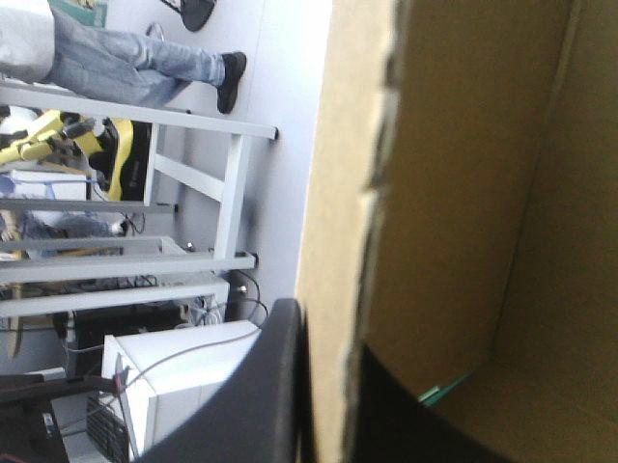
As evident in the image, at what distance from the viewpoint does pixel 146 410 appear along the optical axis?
142.2 cm

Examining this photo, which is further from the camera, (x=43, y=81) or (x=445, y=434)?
(x=43, y=81)

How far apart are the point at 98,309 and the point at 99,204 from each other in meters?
1.031

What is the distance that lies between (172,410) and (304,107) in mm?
1163

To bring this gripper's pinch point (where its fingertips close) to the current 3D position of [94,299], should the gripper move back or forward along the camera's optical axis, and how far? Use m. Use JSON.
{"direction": "forward", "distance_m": 1.751}

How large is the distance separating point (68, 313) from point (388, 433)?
2269 millimetres

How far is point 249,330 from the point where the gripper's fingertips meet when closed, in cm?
196.1

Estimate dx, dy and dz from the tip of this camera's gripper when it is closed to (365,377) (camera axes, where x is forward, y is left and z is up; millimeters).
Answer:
(-39, -9, 3)

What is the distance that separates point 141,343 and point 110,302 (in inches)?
12.42

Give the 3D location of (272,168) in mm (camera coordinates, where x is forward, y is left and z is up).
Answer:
(2022, 135, 166)

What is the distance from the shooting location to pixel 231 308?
7.416ft

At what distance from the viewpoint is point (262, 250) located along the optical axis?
207.1 centimetres

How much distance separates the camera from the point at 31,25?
162.6cm

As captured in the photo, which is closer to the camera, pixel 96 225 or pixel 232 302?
pixel 232 302

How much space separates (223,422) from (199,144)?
262.8 cm

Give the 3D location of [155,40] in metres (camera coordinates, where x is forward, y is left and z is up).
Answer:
(2.102, 0.649, 0.729)

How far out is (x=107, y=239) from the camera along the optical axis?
116.13 inches

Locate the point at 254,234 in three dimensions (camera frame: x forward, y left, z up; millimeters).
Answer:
(2119, 223, -123)

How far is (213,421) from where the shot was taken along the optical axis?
68mm

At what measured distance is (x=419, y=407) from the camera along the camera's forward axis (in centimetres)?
7.2

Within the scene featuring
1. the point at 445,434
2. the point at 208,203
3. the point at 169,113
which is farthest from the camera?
the point at 208,203

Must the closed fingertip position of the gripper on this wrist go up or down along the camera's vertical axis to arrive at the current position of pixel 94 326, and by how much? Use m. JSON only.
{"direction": "down", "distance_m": 0.471}

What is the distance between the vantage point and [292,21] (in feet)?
6.374

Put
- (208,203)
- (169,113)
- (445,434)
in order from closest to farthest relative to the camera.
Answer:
1. (445,434)
2. (169,113)
3. (208,203)

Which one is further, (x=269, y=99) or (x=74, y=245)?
(x=74, y=245)

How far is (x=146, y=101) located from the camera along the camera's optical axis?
2.081 m

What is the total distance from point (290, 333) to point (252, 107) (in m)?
2.136
